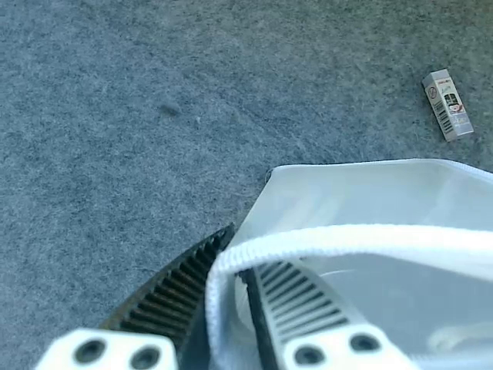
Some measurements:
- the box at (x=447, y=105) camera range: 28.5 cm.
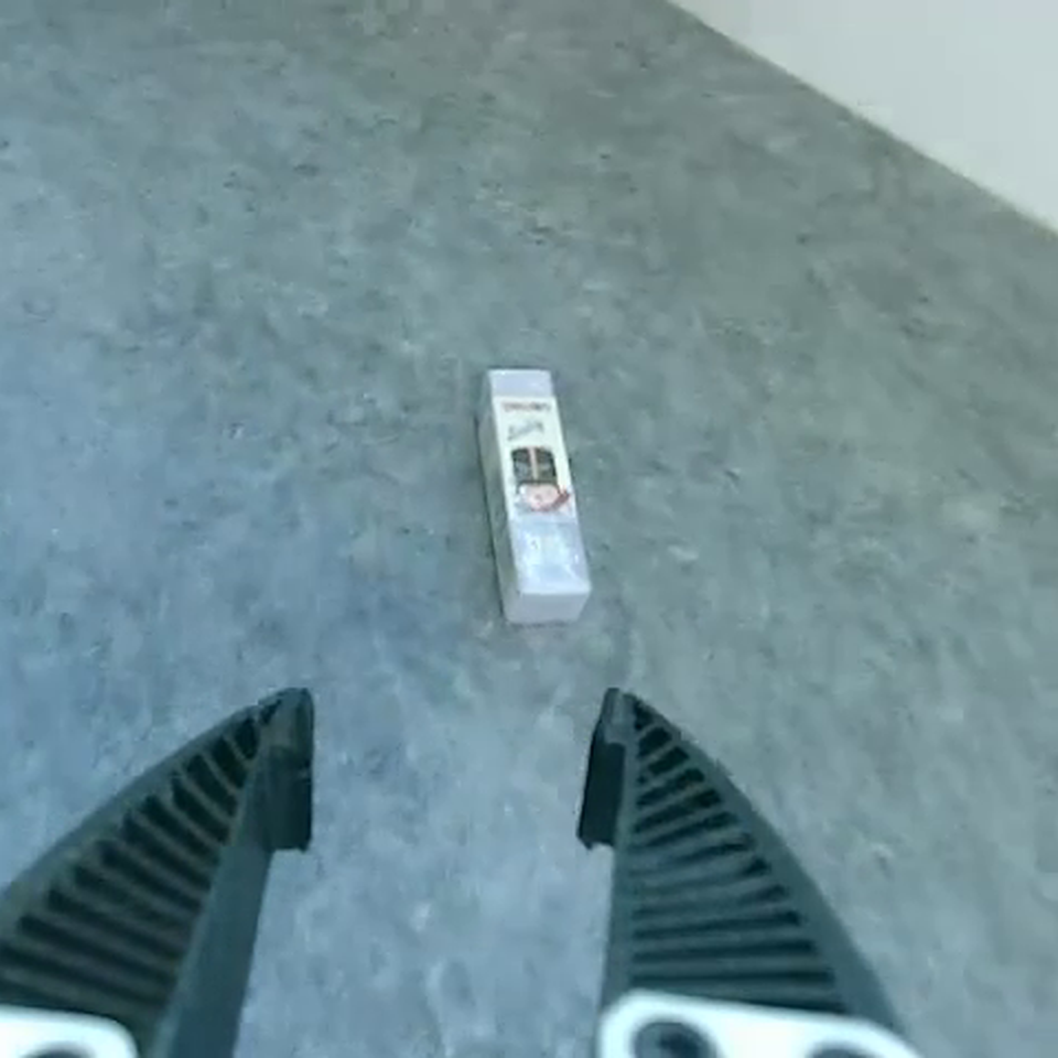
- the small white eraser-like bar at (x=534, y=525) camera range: 22.2 cm.
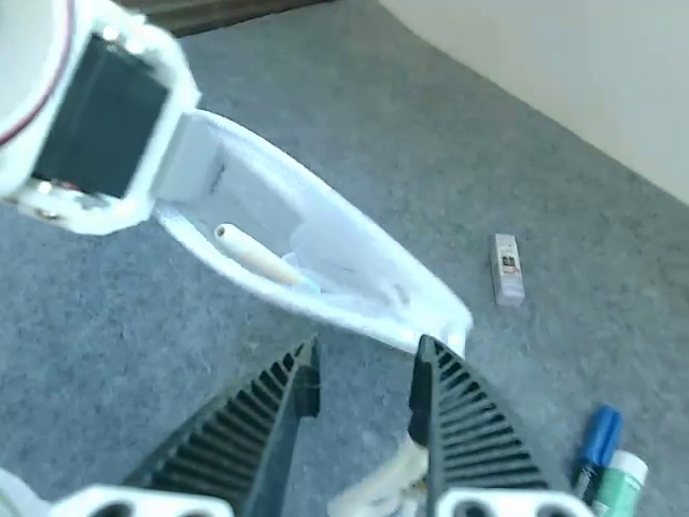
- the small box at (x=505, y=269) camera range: 35.9 cm.
